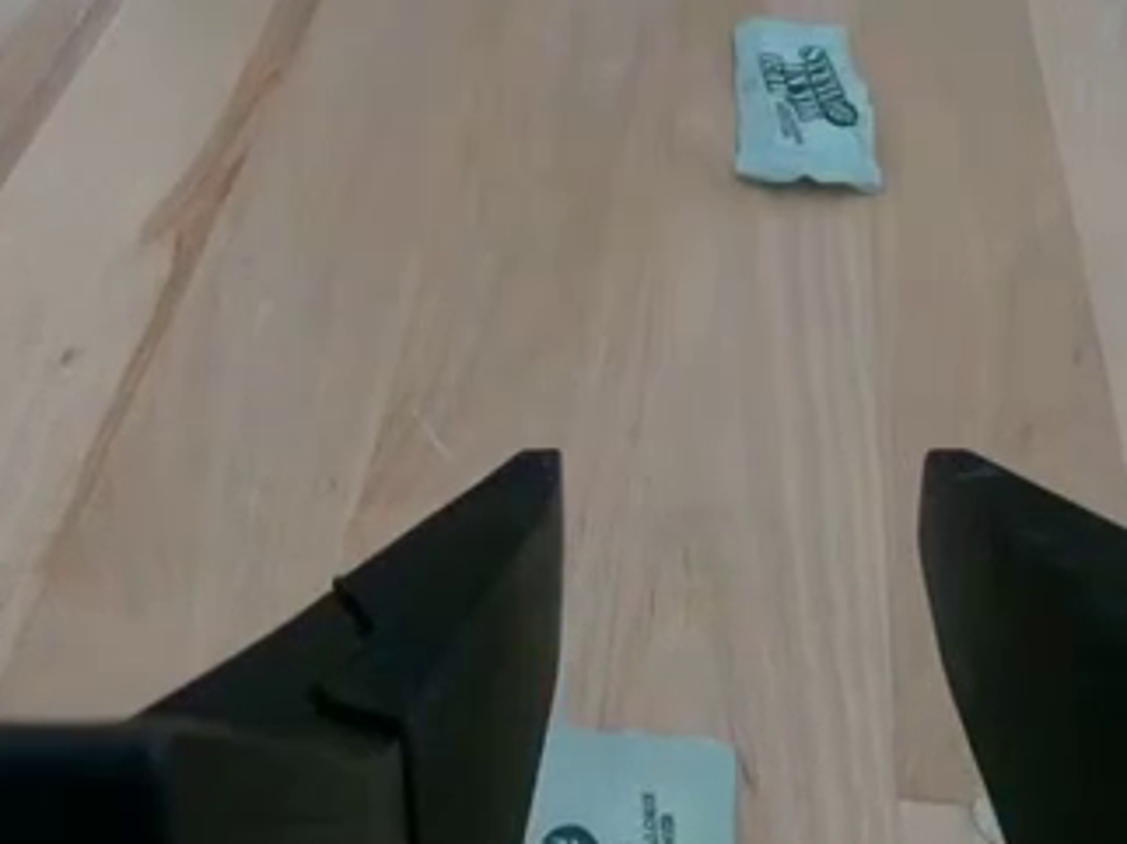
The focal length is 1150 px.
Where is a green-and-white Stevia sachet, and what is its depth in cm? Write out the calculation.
Location: (799, 82)
Edge pixels: (740, 105), (869, 105)
Size in pixels = 869 - 740 = 129 px
True size ≈ 3.1 cm
Distance from the camera = focal length · true size / size in pixels = 1150 · 3.1 / 129 = 27.6 cm
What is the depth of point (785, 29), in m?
0.30
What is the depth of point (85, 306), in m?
0.23
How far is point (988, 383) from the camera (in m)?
0.23
